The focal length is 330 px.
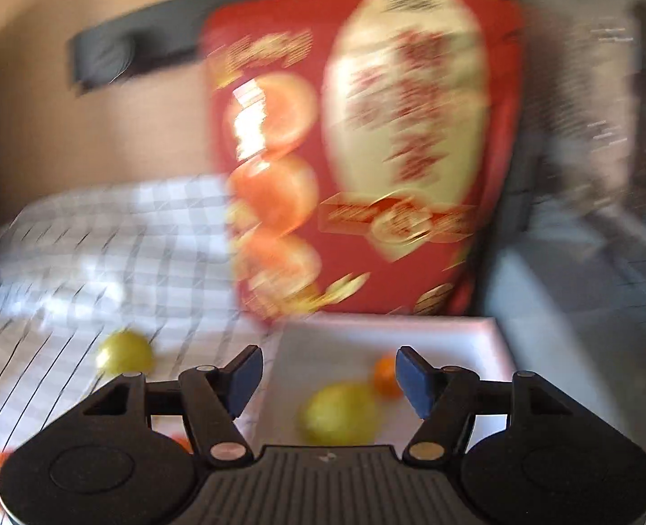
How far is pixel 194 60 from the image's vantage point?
0.309 m

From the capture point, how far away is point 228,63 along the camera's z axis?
0.251 metres

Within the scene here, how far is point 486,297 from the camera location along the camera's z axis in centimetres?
32.1

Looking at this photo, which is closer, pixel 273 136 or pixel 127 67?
pixel 273 136

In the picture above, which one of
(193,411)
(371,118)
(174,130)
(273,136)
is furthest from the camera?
(174,130)

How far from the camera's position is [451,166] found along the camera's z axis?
0.788 ft

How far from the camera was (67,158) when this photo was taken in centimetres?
36.8

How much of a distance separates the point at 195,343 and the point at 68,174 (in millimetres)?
318

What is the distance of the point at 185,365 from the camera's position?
1.079 feet

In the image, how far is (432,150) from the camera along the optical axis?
237mm

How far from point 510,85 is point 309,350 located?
0.966 feet

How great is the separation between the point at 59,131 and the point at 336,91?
406 mm

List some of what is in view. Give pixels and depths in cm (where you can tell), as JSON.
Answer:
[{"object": "small orange", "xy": [386, 377], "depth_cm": 27.7}, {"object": "yellow-green fruit", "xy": [340, 414], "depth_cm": 22.0}, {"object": "pink box", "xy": [498, 344]}]

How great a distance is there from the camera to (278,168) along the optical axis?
0.272m

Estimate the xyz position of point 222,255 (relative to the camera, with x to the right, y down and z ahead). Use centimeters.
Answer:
(-12.8, -0.9, 41.8)

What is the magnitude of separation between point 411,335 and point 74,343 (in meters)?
0.411

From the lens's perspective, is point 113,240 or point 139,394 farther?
point 113,240

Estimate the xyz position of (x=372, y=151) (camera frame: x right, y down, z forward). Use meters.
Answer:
(0.037, -0.084, 0.245)
